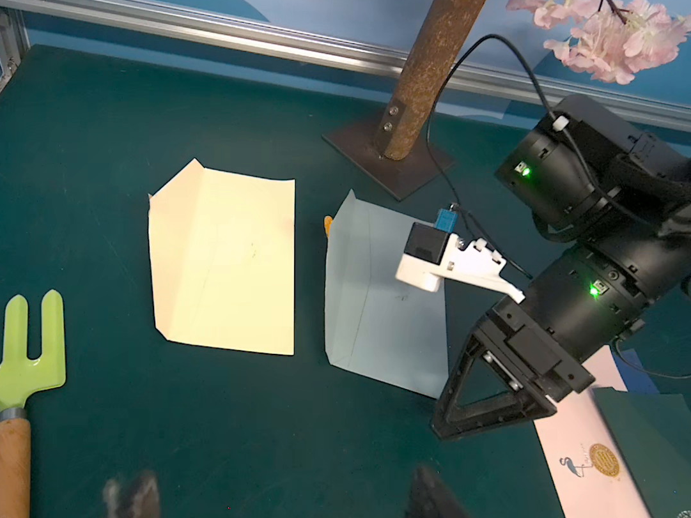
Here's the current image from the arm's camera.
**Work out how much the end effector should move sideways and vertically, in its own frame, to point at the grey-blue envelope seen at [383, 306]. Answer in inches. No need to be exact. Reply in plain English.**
The sideways and vertical offset from the gripper's axis to the grey-blue envelope seen at [383, 306] is 4 inches to the right and 6 inches down.

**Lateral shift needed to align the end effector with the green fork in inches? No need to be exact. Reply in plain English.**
Best guess: 8 inches to the left.

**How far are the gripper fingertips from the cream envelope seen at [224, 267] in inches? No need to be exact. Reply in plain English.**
Distance is 13 inches.

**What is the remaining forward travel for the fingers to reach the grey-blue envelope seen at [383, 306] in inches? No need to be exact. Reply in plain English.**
The grey-blue envelope seen at [383, 306] is 11 inches ahead.

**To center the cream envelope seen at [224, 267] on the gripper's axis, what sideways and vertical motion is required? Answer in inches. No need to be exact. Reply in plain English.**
The sideways and vertical offset from the gripper's axis to the cream envelope seen at [224, 267] is 2 inches to the left and 5 inches down.

